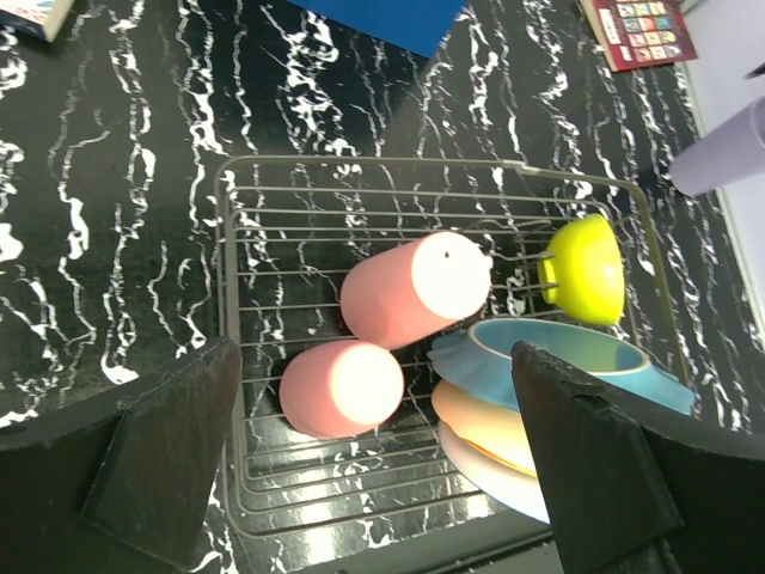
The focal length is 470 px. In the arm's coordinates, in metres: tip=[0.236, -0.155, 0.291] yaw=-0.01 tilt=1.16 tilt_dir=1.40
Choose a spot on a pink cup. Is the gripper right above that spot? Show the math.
Pink cup: pixel (341, 388)
Spot straight below the gripper: (267, 391)
Error right in the picture ≈ 0.029 m
Error up in the picture ≈ -0.003 m
Picture right, in the arm's axes = (cos(yaw), sin(yaw)) = (cos(-0.01), sin(-0.01)) = (1.000, -0.010)
Picture up, in the arm's axes = (-sin(yaw), cos(yaw)) = (0.010, 1.000)
Move = error right × picture right + error up × picture up = 0.029 × (1.000, -0.010) + (-0.003) × (0.010, 1.000) = (0.029, -0.003) m
New position = tip + move = (0.236, -0.155) + (0.029, -0.003) = (0.265, -0.158) m
Distance to move = √(0.029² + (-0.003)²) = 0.029 m
Lined up (within 0.02 m)? 0.029 ≥ 0.02, so no
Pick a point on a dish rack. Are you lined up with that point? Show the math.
Dish rack: pixel (312, 501)
Spot straight below the gripper: (267, 391)
Error right in the picture ≈ 0.043 m
Error up in the picture ≈ -0.092 m
Picture right, in the arm's axes = (cos(yaw), sin(yaw)) = (cos(-0.01), sin(-0.01)) = (1.000, -0.010)
Picture up, in the arm's axes = (-sin(yaw), cos(yaw)) = (0.010, 1.000)
Move = error right × picture right + error up × picture up = 0.043 × (1.000, -0.010) + (-0.092) × (0.010, 1.000) = (0.042, -0.092) m
New position = tip + move = (0.236, -0.155) + (0.042, -0.092) = (0.278, -0.247) m
Distance to move = √(0.042² + (-0.092)²) = 0.101 m
Lined up (within 0.02 m)? 0.101 ≥ 0.02, so no
